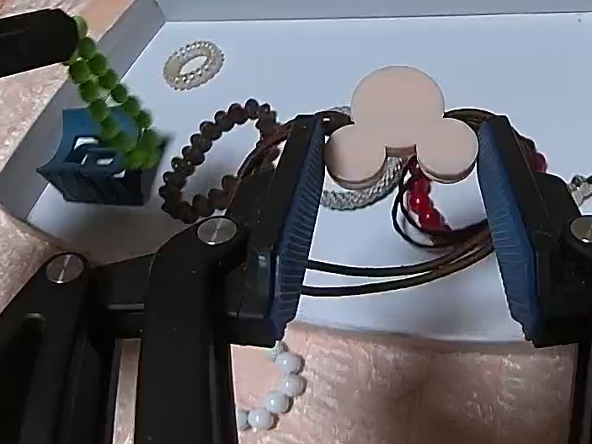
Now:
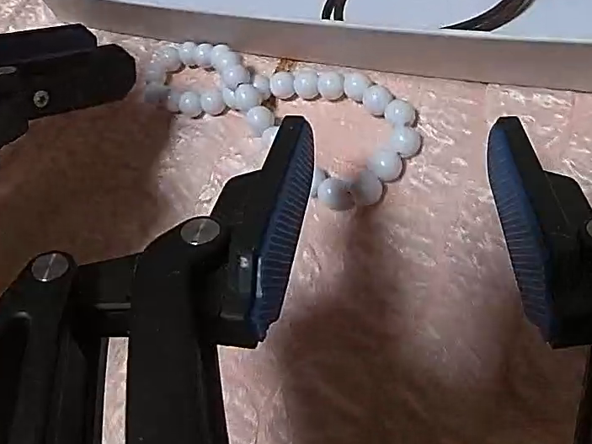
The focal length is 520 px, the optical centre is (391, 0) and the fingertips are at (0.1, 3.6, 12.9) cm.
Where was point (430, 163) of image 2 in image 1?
[312, 402]
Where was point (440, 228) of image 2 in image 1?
out of view
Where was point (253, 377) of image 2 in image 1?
out of view
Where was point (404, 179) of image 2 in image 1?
[292, 411]
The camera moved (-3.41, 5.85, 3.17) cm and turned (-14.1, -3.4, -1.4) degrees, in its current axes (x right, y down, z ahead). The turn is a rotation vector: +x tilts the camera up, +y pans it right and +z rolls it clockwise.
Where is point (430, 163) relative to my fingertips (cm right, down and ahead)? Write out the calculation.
Match in image 1: (312, 402)
Lens distortion: too large to triangulate
Estimated depth ≈ 14.9 cm
Right of the camera ≈ 1.2 cm
Down from the camera ≈ 4.8 cm
From the fingertips = (right, down, depth) − fingertips = (1.2, 4.8, 14.9) − (0.1, 3.6, 12.9) = (1.1, 1.2, 2.0) cm
Between the fingers? no
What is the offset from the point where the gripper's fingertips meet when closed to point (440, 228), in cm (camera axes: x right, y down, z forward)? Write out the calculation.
Match in image 1: out of view, so can't triangulate
Estimated depth ≈ 13.4 cm
Right of the camera ≈ 1.3 cm
Down from the camera ≈ 6.3 cm
From the fingertips = (right, down, depth) − fingertips = (1.3, 6.3, 13.4) − (0.1, 3.6, 12.9) = (1.2, 2.7, 0.5) cm
Between the fingers? no
